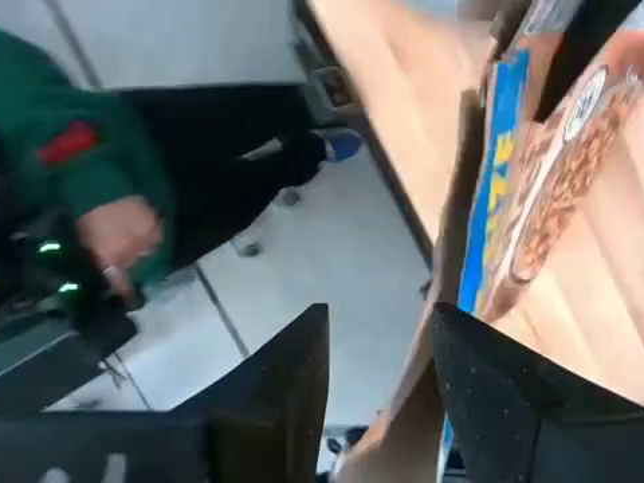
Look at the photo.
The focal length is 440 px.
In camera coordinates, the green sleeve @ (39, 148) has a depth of 50.0 centimeters.
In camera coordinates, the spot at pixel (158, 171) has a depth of 69.8 centimeters.
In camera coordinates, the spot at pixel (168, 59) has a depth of 190.4 centimeters.
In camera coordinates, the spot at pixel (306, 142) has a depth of 130.7 centimeters.
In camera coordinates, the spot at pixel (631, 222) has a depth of 33.9 centimeters.
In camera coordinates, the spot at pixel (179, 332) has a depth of 272.2 centimeters.
